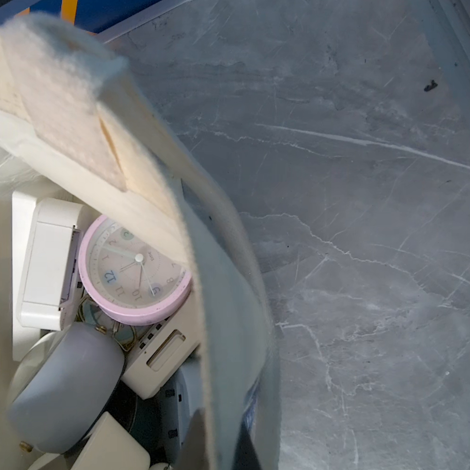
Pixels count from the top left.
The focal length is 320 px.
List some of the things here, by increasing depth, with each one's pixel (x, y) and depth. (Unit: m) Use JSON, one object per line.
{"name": "white plastic device", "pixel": [48, 296], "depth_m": 0.226}
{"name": "white plastic device", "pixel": [24, 201], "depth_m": 0.230}
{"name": "pink round alarm clock", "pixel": [131, 281], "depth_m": 0.240}
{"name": "white plastic device", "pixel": [162, 349], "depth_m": 0.240}

